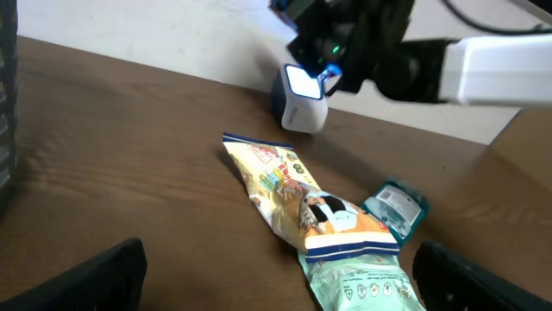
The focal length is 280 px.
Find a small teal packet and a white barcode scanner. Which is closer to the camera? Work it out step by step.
Small teal packet: at (399, 206), depth ≈ 37.8 cm
White barcode scanner: at (299, 104), depth ≈ 49.0 cm
Comparison: 37.8 < 49.0
Closer to the camera: small teal packet
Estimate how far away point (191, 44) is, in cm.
52.9
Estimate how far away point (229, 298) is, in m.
0.240
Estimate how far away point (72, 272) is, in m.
0.068
